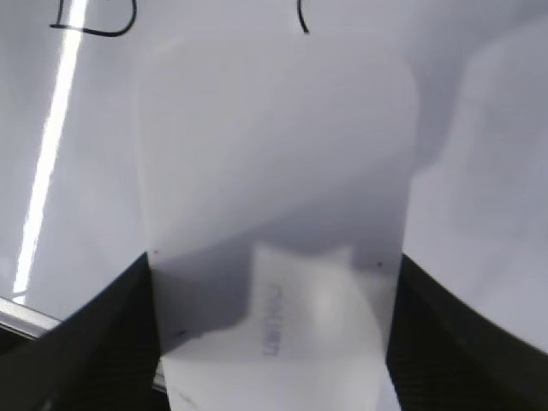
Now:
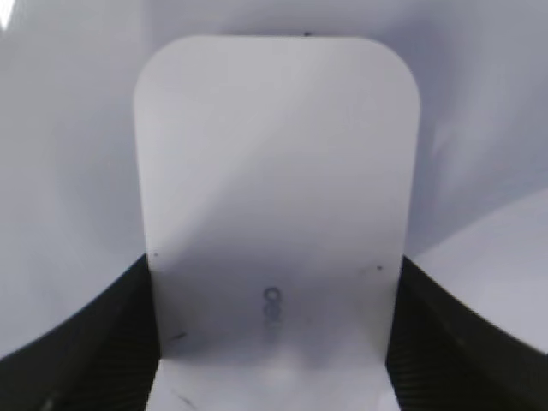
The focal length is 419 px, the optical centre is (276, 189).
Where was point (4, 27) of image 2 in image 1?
out of view
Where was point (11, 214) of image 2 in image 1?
out of view
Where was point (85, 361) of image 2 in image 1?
on the gripper
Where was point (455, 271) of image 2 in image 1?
out of view
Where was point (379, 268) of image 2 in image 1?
moved
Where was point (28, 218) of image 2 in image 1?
out of view
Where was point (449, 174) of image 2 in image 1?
out of view
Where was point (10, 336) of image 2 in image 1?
out of view
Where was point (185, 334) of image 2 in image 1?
moved
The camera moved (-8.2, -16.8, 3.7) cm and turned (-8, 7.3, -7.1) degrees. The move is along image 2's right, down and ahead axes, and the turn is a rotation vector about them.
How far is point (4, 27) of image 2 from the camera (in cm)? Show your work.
Same point in image 1: out of view, so can't triangulate
Depth ≈ 11.4 cm
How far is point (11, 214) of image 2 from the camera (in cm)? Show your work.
Same point in image 1: out of view, so can't triangulate
Depth ≈ 13.9 cm
